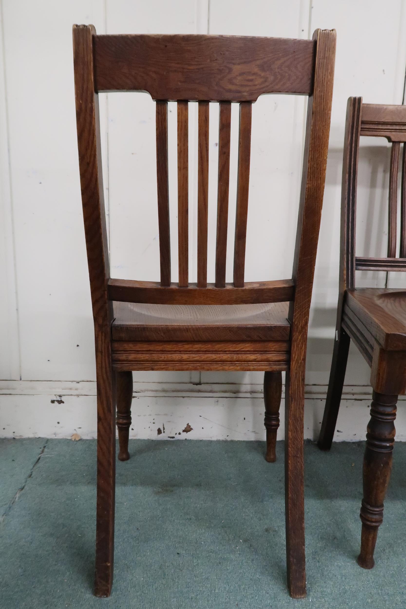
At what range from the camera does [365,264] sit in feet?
3.86

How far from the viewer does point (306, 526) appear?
1054mm

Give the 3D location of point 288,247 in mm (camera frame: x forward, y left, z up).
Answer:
(1364, -274, 183)

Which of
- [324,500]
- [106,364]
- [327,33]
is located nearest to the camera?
[327,33]

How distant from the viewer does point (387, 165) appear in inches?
52.6

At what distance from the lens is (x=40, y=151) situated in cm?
130

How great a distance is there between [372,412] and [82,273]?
95 cm

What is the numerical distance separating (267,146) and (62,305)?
2.69 feet

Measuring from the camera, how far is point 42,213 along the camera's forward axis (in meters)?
1.34

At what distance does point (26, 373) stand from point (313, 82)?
1223 mm

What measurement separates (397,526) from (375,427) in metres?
0.38

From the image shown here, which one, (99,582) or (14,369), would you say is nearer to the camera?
(99,582)

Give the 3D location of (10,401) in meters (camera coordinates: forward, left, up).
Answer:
(1.43, 0.64, -0.32)

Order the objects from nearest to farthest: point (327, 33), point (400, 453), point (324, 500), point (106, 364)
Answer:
point (327, 33), point (106, 364), point (324, 500), point (400, 453)

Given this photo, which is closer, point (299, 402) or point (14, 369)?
point (299, 402)

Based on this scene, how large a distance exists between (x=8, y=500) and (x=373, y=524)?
2.95ft

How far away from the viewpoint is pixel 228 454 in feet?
4.46

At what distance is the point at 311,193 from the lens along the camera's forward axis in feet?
2.43

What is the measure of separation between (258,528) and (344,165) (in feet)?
3.15

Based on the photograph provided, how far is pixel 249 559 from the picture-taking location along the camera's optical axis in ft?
3.08

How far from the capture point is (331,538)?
1.01 m

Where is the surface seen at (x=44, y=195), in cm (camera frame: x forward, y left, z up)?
(133, 49, 34)
